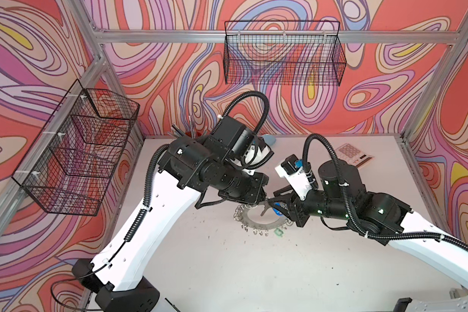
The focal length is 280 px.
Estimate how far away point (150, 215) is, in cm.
40.8
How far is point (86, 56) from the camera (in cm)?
90.9
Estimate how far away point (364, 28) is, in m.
0.944
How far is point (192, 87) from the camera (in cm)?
110.1
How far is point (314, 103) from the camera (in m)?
1.173
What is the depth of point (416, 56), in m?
1.014
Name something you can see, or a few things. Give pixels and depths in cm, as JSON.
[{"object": "aluminium frame post", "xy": [119, 89], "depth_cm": 105.8}]
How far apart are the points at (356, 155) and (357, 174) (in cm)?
68.2
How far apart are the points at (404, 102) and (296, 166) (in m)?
0.833
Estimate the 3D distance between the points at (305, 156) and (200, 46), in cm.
66.7
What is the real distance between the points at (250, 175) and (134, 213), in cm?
23.4
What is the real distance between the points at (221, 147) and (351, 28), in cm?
73.4
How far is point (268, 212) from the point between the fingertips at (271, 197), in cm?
3.7
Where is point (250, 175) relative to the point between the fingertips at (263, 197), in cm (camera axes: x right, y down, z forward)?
-2.8, -5.5, -8.2
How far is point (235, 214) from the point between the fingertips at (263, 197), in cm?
10.4
